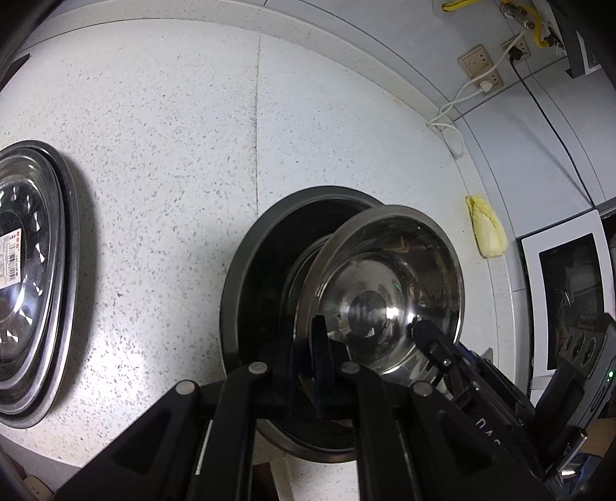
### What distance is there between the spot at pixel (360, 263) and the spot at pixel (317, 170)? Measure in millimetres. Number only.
113

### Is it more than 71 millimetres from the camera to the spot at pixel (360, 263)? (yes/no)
Yes

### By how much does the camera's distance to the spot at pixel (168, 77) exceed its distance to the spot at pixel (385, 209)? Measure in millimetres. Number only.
38

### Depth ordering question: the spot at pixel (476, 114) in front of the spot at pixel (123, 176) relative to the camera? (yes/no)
No

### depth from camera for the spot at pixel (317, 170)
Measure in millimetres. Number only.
219

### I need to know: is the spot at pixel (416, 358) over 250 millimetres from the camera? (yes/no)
No

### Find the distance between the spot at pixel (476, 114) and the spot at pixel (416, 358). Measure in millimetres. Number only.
693

